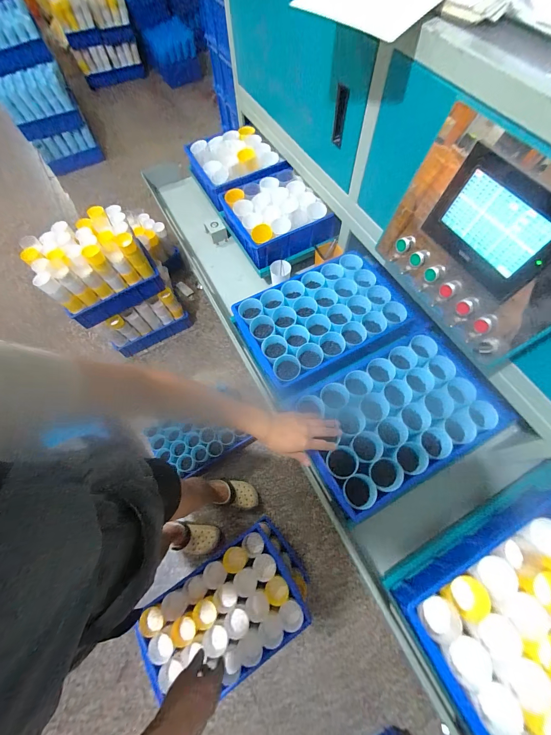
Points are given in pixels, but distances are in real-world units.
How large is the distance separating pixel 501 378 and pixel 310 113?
0.890m

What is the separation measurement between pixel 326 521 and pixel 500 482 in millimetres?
660

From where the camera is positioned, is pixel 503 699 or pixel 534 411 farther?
pixel 534 411

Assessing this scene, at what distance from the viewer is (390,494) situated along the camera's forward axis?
57.4cm

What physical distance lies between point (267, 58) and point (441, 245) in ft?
2.671

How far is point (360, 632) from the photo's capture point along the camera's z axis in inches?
40.39

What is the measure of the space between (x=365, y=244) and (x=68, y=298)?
3.708ft

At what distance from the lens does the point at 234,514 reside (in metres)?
1.194

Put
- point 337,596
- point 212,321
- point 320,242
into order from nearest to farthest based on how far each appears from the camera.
point 320,242 < point 337,596 < point 212,321

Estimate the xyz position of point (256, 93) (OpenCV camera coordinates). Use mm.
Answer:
(-62, -916, 964)

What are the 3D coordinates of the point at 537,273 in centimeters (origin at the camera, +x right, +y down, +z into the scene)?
(39.2, -14.1, 43.1)

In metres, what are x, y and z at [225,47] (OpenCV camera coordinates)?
(-0.207, -1.315, 1.187)

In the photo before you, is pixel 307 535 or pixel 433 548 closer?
pixel 433 548

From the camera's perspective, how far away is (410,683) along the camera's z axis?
0.944m

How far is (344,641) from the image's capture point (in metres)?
1.011

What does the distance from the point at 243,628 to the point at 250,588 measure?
0.290ft

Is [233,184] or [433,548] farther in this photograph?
[233,184]

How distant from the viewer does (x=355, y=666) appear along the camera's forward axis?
3.204ft

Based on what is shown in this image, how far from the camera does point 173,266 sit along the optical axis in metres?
1.700

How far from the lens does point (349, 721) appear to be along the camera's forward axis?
36.83 inches

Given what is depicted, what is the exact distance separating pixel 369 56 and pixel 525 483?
3.159ft

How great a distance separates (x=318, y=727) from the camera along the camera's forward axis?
37.06 inches

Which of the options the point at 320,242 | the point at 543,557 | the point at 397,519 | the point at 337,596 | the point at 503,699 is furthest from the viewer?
the point at 337,596
